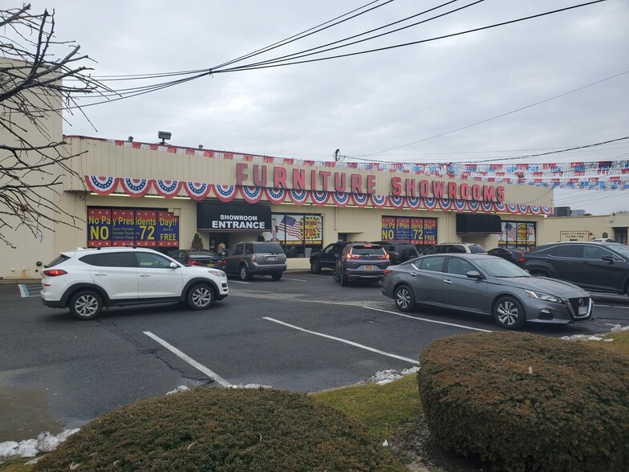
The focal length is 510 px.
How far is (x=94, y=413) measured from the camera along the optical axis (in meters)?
5.55

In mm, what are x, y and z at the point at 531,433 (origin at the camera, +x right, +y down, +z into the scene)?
(1377, 1255, 3219)

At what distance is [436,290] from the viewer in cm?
1139

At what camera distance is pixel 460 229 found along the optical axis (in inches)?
1422

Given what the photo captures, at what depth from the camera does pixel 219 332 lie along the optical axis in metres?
9.77

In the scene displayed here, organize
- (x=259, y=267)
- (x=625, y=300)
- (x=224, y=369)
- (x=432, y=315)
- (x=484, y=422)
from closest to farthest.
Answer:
(x=484, y=422) → (x=224, y=369) → (x=432, y=315) → (x=625, y=300) → (x=259, y=267)

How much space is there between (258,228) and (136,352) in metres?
18.7

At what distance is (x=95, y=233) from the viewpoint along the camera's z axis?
23.0m

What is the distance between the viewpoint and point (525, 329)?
9891mm

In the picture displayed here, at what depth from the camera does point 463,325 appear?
408 inches

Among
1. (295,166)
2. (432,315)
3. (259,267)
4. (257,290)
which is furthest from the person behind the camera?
(295,166)

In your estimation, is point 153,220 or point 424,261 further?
point 153,220

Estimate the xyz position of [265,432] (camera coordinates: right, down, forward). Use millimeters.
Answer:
(-262, 1059, 2738)

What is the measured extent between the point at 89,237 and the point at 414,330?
1782 centimetres

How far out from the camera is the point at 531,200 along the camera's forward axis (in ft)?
133

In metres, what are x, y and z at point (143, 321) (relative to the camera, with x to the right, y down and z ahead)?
(-3.72, 1.86, 11.02)

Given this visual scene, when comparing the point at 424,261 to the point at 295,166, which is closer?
the point at 424,261

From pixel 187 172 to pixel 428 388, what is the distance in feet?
74.2

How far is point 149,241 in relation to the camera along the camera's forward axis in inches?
969

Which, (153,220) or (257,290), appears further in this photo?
(153,220)

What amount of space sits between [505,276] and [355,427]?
8501 mm

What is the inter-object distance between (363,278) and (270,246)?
16.4ft

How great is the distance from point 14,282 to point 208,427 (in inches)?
828
